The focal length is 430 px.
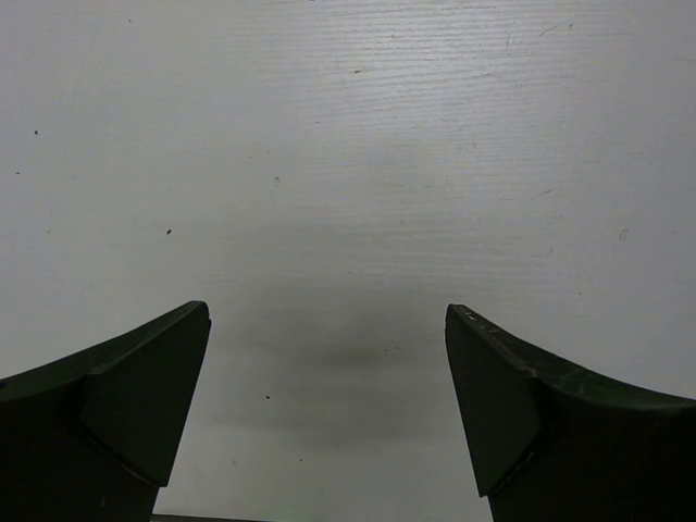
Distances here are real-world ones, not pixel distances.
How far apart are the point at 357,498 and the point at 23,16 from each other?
0.363 meters

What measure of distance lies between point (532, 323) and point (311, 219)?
14.4 centimetres

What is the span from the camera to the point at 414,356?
263 mm

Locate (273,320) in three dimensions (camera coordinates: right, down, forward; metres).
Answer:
(-0.042, 0.034, 0.268)

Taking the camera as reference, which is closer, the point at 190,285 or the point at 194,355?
the point at 194,355

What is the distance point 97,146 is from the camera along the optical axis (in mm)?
256

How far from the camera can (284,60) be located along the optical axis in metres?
0.234

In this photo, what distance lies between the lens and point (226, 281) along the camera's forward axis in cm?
26.6

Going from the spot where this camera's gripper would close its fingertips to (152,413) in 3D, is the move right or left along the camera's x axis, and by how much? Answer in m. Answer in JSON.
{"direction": "left", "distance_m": 0.042}

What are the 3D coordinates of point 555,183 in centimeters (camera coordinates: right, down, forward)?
(11.8, -4.5, 23.3)

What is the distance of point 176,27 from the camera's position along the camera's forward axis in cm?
23.6

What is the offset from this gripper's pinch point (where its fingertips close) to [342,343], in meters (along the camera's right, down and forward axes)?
(0.007, 0.032, 0.117)

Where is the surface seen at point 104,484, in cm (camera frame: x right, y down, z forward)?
(-4.8, 4.5, 8.7)

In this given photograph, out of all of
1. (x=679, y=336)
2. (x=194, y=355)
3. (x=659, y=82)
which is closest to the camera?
(x=194, y=355)

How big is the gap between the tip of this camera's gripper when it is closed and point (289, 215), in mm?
115

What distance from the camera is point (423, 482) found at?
0.283 metres

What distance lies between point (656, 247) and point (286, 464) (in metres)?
0.264

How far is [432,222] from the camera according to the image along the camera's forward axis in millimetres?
245

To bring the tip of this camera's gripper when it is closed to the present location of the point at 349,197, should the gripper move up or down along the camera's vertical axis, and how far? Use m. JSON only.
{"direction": "up", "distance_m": 0.056}

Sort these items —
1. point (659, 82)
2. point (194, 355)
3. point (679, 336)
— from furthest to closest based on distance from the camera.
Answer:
point (679, 336) → point (659, 82) → point (194, 355)

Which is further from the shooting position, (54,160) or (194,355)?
(54,160)

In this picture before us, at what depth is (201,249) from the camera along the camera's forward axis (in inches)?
10.35

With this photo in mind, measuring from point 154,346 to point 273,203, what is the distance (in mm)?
155

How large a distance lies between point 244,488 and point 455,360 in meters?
0.229

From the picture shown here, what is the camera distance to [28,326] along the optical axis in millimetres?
288

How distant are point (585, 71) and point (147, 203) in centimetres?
25.7
